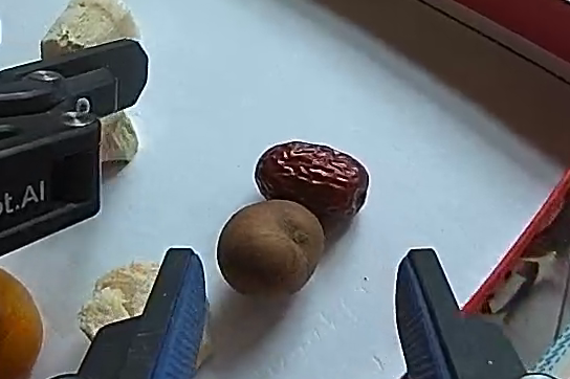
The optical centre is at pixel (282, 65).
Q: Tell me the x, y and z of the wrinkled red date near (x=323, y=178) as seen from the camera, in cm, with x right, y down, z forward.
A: 0.8, 1.7, 15.7
